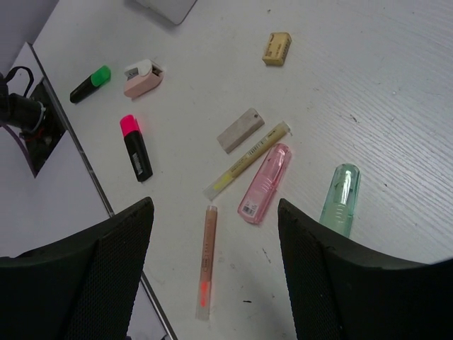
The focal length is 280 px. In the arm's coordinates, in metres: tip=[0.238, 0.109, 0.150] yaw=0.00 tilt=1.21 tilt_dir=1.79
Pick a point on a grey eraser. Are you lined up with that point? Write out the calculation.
Grey eraser: pixel (240, 130)
Going straight down, the gripper lands at: (293, 225)
Offset right in the image ~ -0.051 m
Offset up in the image ~ 0.104 m
Image right, in the arm's axes = (cos(yaw), sin(yaw)) = (cos(0.00), sin(0.00)) = (1.000, 0.000)
Image up, in the arm's axes = (-sin(yaw), cos(yaw)) = (0.000, 1.000)
Move = offset right * image right + offset up * image up = -0.051 * (1.000, 0.000) + 0.104 * (0.000, 1.000) = (-0.051, 0.104) m
New position = tip + move = (0.238, 0.109) + (-0.051, 0.104) = (0.187, 0.213) m
Distance to move = sqrt((-0.051)**2 + 0.104**2) = 0.116 m
Lined up (within 0.02 m)? 0.116 >= 0.02, so no
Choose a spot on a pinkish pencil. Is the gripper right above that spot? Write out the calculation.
Pinkish pencil: pixel (207, 261)
Going straight down, the gripper lands at: (293, 225)
Offset right in the image ~ -0.095 m
Offset up in the image ~ -0.035 m
Image right, in the arm's axes = (cos(yaw), sin(yaw)) = (cos(0.00), sin(0.00)) = (1.000, 0.000)
Image up, in the arm's axes = (-sin(yaw), cos(yaw)) = (0.000, 1.000)
Move = offset right * image right + offset up * image up = -0.095 * (1.000, 0.000) + (-0.035) * (0.000, 1.000) = (-0.095, -0.035) m
New position = tip + move = (0.238, 0.109) + (-0.095, -0.035) = (0.143, 0.074) m
Distance to move = sqrt((-0.095)**2 + (-0.035)**2) = 0.101 m
Lined up (within 0.02 m)? 0.101 >= 0.02, so no
